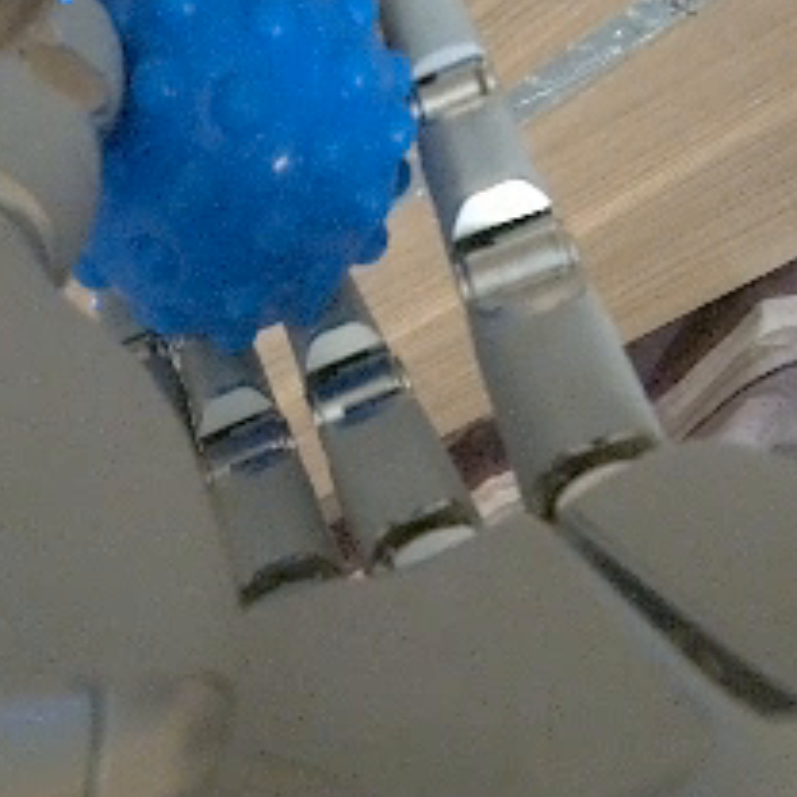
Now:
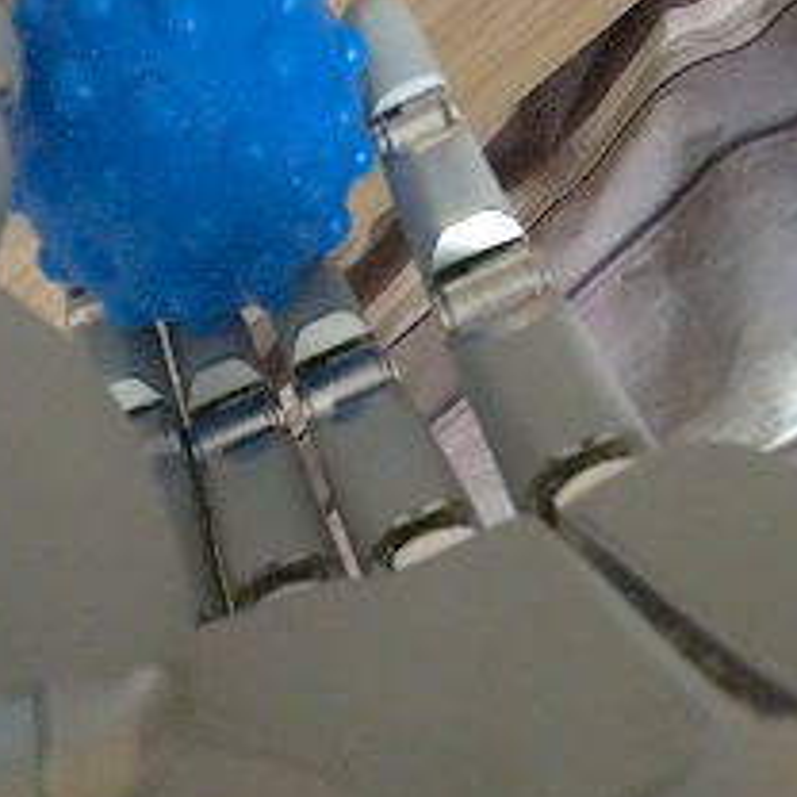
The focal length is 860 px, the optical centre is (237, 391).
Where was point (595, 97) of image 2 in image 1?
[675, 373]
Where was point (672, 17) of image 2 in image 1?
[767, 307]
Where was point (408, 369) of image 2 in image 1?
hidden
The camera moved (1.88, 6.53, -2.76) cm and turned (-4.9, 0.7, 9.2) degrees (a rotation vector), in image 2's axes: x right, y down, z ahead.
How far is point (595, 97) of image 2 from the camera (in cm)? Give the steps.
In image 1: (675, 373)
Lens distortion: small, but non-square pixels can throw off triangulation
Depth by eye: about 46.7 cm
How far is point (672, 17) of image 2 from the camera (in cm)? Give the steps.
In image 1: (767, 307)
Lens distortion: small, but non-square pixels can throw off triangulation
Depth by eye: about 45.4 cm
